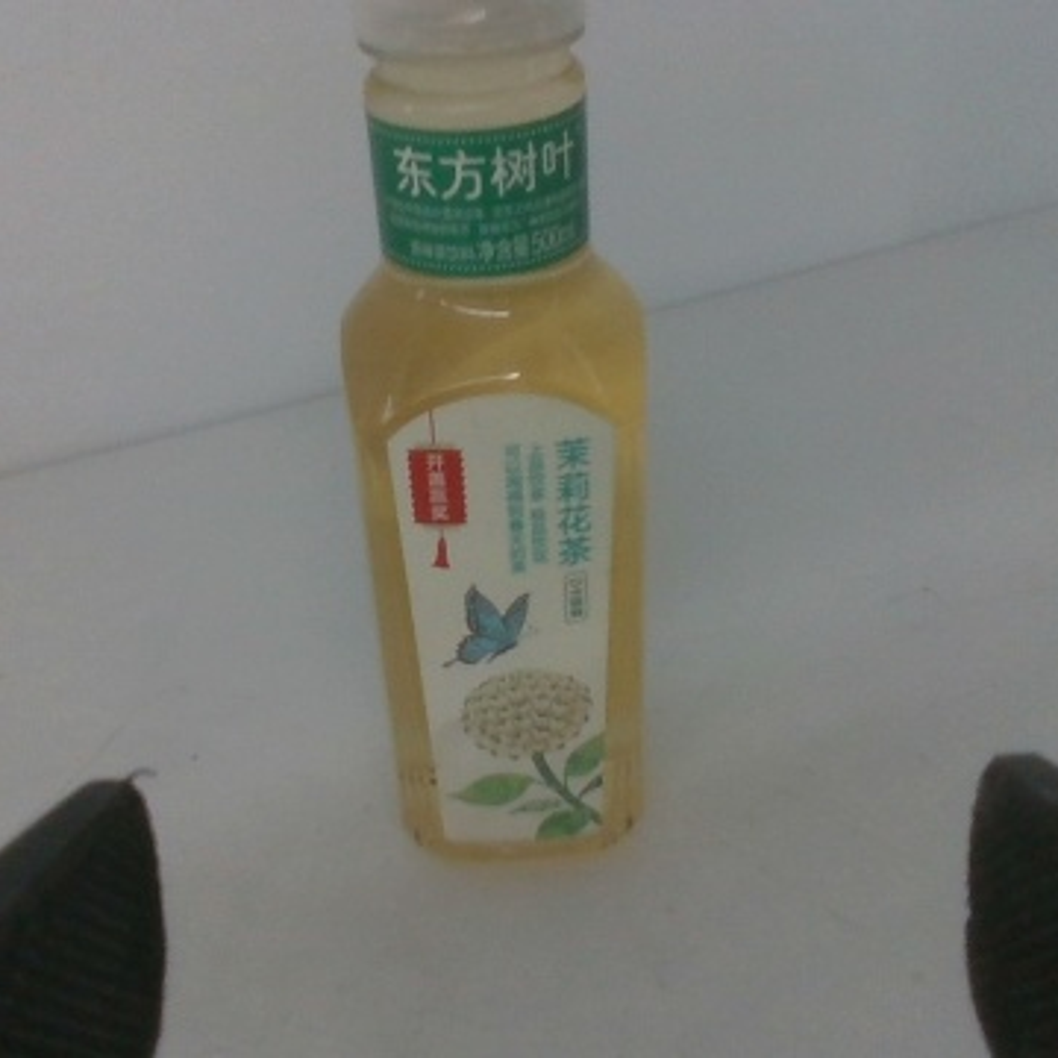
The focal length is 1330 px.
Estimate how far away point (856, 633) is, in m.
0.379
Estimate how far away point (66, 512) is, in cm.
45.1
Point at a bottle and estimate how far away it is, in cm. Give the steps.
Pixel: (492, 318)
Endpoints: (354, 429), (645, 429)
Size in the image = 645 - 354 = 291 px
Real size ≈ 5.6 cm
Distance from the camera = focal length × real size / size in the image = 1330 × 5.6 / 291 = 25.6 cm
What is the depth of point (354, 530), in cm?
43.5
